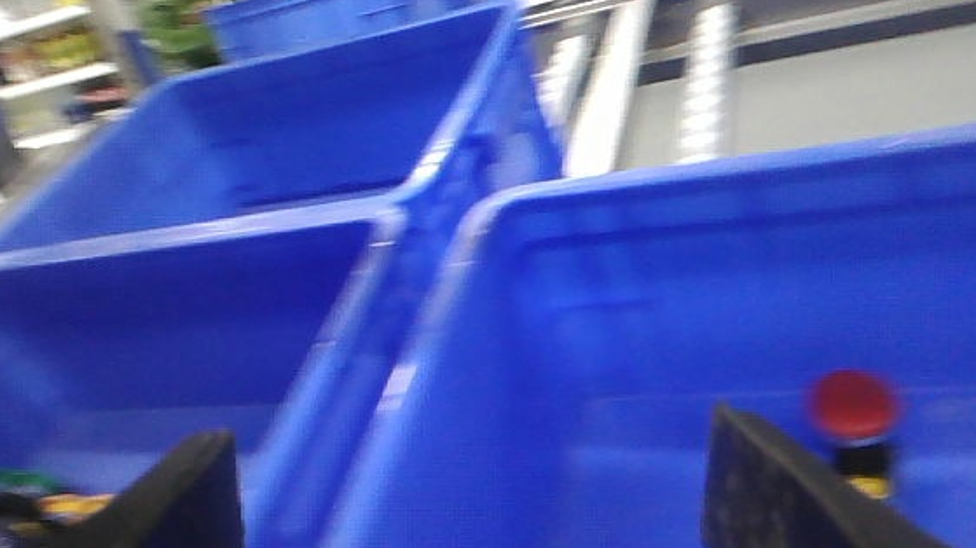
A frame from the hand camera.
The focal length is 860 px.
end effector centering move for the blue crate at (x=512, y=543): right by 0.025 meters and down by 0.220 meters
the blue crate at (x=512, y=543) approach depth from fingertips: 0.256 meters
